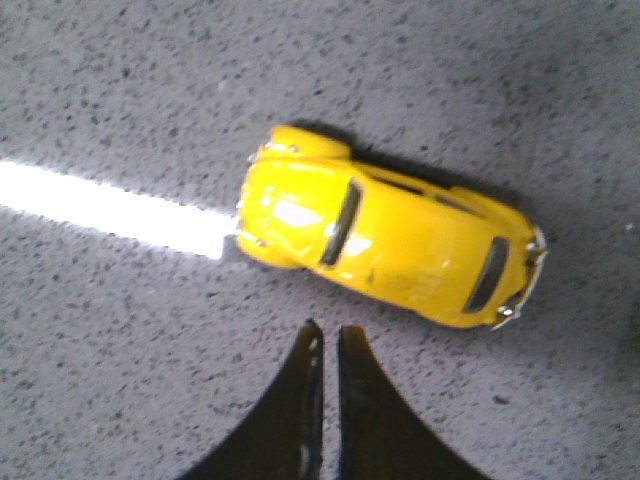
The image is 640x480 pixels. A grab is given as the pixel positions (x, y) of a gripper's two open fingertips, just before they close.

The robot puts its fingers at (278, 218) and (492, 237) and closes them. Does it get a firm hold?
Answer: No

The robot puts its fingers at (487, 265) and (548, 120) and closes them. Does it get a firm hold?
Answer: No

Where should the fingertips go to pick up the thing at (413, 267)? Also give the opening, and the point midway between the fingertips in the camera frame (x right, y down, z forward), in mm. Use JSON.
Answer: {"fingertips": [[357, 307], [421, 146]], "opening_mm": 63, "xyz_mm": [24, 0, 178]}

